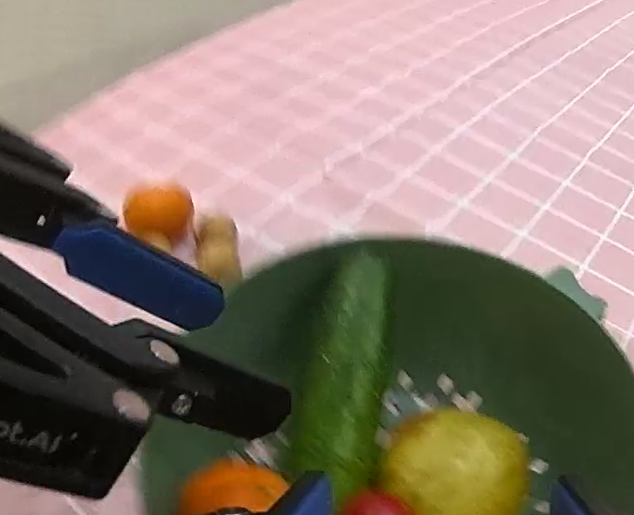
Question: What is the direct line distance between point (320, 343) and point (469, 443)? Report lengths in cm. A rough figure will do. Leave out the unit.
Answer: 7

Question: Where along the depth axis is point (274, 232), counting from the camera? Report lengths in cm. A rough figure will do. Leave out the unit.
Answer: 39

Question: How much further from the camera does point (451, 168) appear to be than point (320, 343)? Report lengths in cm. A rough figure will do. Leave out the unit.
Answer: 19

Question: distance from point (274, 232) to point (399, 150)? Report lengths in cm. A rough figure will do. Leave out the unit.
Answer: 12

